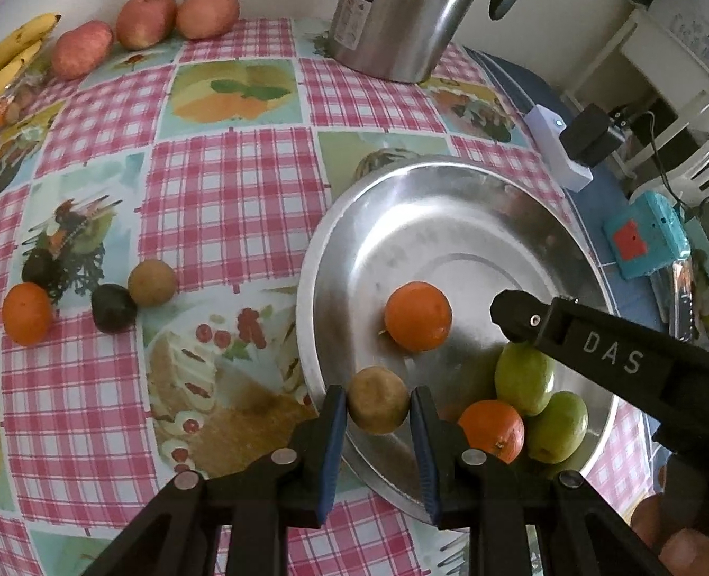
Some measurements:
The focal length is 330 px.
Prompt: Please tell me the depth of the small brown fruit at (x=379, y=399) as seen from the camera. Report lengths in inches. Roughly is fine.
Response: 4

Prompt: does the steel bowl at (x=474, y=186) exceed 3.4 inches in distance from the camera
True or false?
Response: true

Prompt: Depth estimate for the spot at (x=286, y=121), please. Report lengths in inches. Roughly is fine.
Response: 9

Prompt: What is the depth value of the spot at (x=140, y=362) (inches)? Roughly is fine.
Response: 6

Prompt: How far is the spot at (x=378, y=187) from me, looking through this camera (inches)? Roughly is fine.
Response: 7

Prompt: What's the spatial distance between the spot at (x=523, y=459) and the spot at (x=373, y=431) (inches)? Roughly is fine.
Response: 5

